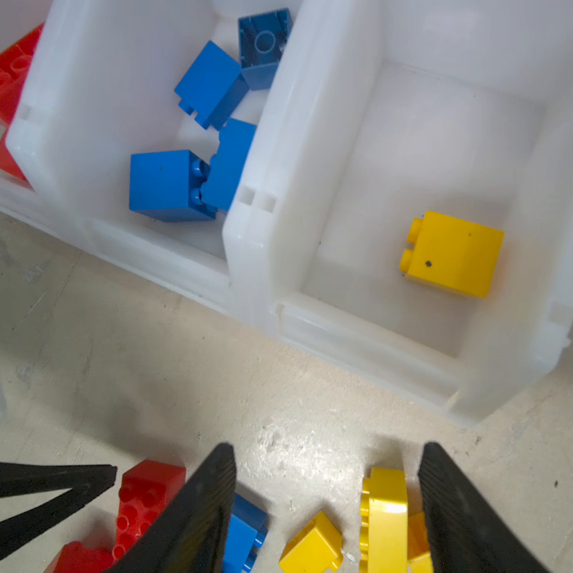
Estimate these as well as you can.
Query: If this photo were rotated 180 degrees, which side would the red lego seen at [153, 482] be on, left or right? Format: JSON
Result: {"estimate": "right"}
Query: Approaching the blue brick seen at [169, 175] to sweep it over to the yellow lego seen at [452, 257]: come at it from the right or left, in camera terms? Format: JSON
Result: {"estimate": "left"}
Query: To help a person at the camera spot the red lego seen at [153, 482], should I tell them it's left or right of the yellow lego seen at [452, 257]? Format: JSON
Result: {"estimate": "left"}
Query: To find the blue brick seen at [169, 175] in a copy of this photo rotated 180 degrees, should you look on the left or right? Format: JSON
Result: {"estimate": "right"}
